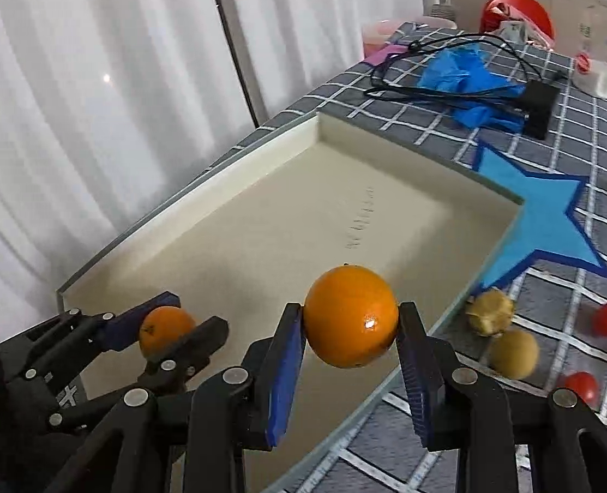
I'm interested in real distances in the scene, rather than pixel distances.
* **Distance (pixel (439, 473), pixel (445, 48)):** 44.4 centimeters
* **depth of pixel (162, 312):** 17.5 centimeters
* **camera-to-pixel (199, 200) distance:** 27.0 centimeters
